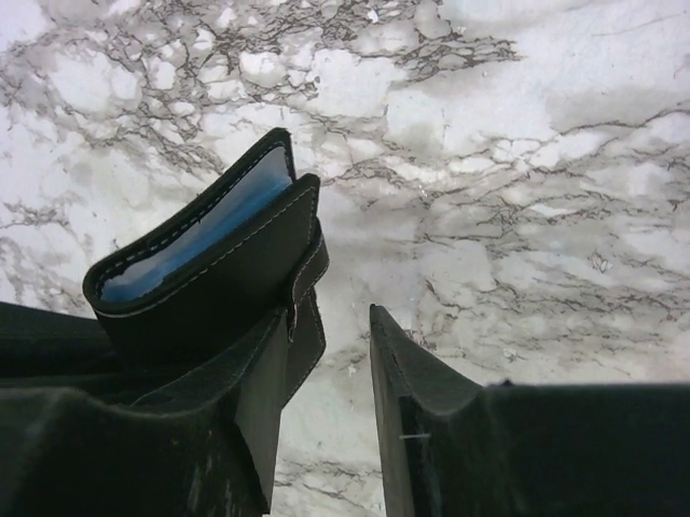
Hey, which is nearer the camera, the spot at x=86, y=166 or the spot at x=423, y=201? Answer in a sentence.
Between the spot at x=86, y=166 and the spot at x=423, y=201, the one that comes first in depth is the spot at x=423, y=201.
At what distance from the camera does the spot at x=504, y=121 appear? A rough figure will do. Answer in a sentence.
From where the picture was taken, the spot at x=504, y=121 is about 23 centimeters away.
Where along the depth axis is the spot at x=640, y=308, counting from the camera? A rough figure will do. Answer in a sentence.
Measured from the camera, the spot at x=640, y=308 is 21 centimeters away.
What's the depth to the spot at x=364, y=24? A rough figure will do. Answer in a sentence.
The spot at x=364, y=24 lies at roughly 26 centimeters from the camera.
